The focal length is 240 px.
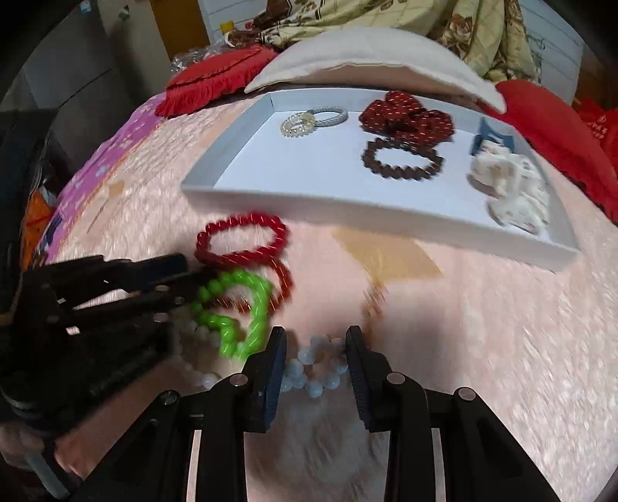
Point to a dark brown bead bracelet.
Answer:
[401,158]

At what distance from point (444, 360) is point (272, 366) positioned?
0.093 metres

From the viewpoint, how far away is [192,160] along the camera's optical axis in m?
0.241

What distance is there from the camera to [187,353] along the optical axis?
130 millimetres

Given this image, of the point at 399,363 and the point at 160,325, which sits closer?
the point at 160,325

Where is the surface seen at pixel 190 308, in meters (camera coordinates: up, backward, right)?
(-0.022, -0.140, -0.078)

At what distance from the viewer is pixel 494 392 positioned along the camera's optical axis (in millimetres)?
95

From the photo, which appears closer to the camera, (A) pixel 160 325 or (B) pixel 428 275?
(A) pixel 160 325

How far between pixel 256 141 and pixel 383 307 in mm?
226

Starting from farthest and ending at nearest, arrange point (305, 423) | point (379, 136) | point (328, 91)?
1. point (328, 91)
2. point (379, 136)
3. point (305, 423)

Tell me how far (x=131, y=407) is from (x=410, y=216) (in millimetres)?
226

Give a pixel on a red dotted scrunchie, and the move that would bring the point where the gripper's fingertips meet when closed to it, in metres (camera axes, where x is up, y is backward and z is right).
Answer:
(404,115), offset (0.193, -0.054, 0.091)

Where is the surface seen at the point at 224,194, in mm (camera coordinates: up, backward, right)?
(57, -157, -62)

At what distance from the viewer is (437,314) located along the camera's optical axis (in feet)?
0.410

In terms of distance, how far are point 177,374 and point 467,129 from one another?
1.283 ft

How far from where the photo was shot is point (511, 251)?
12.6 centimetres

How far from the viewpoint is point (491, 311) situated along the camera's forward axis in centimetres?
11.9

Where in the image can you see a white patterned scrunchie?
(510, 182)

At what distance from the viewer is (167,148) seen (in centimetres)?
28.3

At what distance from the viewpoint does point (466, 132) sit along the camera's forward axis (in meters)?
0.218

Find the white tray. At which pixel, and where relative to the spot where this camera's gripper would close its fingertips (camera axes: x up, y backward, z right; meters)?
(216,173), offset (0.134, -0.075, -0.093)

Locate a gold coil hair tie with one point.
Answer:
(297, 124)

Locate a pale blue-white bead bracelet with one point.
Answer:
(309, 370)
